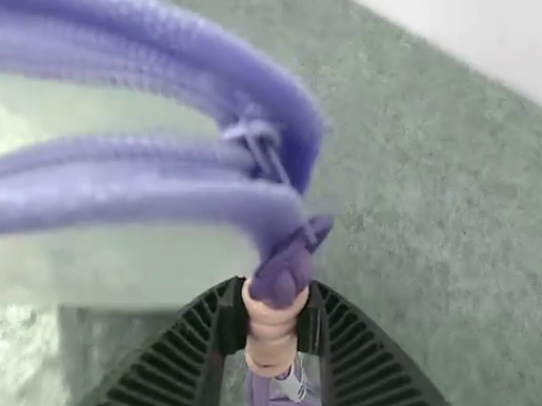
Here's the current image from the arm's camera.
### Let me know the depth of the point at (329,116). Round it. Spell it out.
thirty-three centimetres

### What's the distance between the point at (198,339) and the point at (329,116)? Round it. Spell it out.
twenty-four centimetres

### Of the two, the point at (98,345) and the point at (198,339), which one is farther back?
the point at (98,345)

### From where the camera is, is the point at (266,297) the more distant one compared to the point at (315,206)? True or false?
false

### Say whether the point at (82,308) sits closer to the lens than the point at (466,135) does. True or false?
true

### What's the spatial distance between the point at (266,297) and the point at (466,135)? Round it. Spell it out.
twenty-six centimetres

